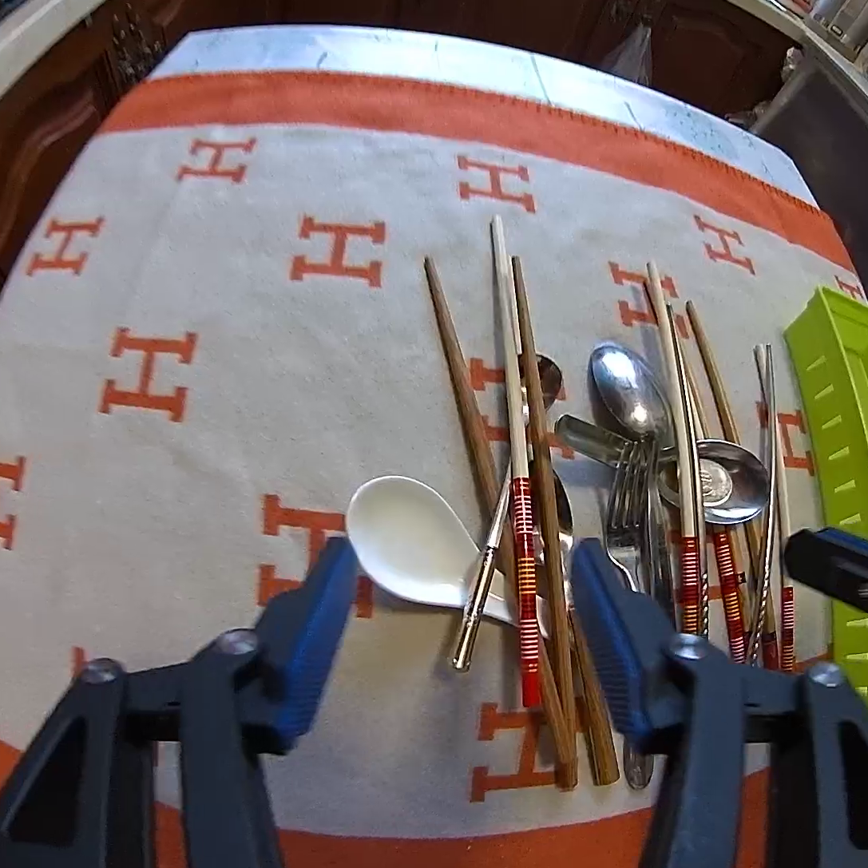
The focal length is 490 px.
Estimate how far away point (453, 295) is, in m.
0.238
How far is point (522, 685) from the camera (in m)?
0.164
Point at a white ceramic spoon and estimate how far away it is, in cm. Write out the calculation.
Pixel: (412, 546)
Edge pixels: (392, 595), (429, 487)
Size in pixels = √((429 − 392)² + (595 − 487)²) = 114 px
Actual size ≈ 4.2 cm
Depth = focal length × actual size / size in pixels = 490 × 4.2 / 114 = 18.1 cm
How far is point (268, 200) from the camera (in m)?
0.240
